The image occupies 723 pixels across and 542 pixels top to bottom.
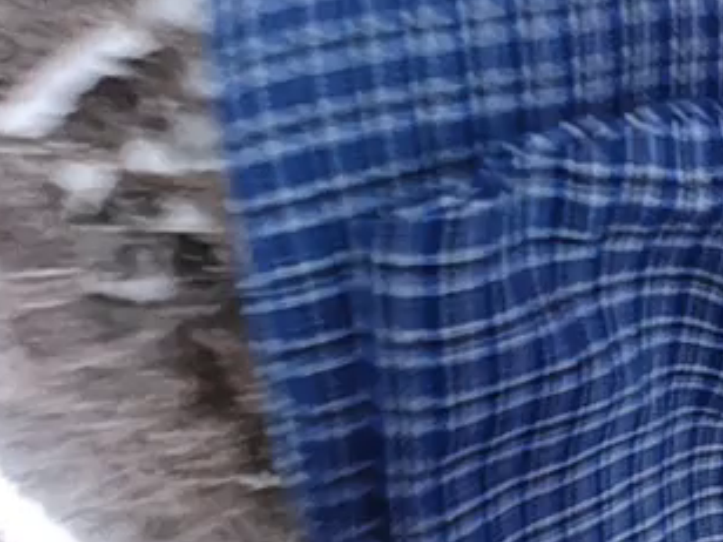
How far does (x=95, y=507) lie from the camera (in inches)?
4.69

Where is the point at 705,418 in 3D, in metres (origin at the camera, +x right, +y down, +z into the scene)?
(0.051, 0.023, 0.111)

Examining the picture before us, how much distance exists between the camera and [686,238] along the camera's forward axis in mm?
97

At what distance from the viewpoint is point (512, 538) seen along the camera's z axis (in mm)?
106

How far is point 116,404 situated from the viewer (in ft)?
0.383

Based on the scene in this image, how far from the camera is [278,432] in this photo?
0.122 m

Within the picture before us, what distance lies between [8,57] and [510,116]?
0.071m

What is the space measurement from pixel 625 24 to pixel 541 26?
0.037 ft

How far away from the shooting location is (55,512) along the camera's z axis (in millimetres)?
118

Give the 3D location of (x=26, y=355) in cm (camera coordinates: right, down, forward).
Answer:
(-5.0, 1.3, 11.3)

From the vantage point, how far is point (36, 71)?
10.6 centimetres

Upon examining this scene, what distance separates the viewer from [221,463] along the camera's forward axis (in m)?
0.121

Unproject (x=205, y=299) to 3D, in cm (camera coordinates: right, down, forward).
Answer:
(-2.3, 0.4, 11.6)

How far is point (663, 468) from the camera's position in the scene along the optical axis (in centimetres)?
11.1

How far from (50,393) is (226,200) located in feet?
0.131

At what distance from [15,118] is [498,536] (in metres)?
0.089

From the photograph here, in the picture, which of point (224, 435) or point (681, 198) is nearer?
point (681, 198)

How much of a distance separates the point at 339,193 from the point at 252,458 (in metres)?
0.047

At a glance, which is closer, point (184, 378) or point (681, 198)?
point (681, 198)

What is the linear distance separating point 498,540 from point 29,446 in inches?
2.80

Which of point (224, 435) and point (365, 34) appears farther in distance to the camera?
point (224, 435)
